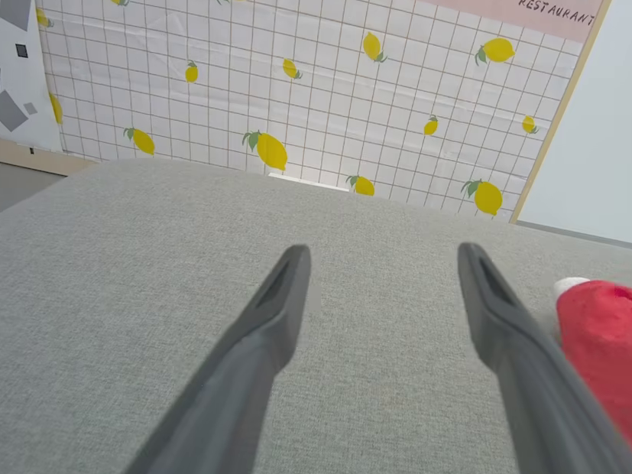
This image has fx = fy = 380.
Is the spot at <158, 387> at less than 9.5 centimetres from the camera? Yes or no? no
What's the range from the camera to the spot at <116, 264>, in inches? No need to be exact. about 12 inches
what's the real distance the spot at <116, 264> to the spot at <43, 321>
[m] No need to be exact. about 0.06 metres
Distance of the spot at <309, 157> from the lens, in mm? about 974 millimetres
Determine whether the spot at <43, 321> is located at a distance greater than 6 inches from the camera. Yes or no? yes
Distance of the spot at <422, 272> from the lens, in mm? about 331 millimetres
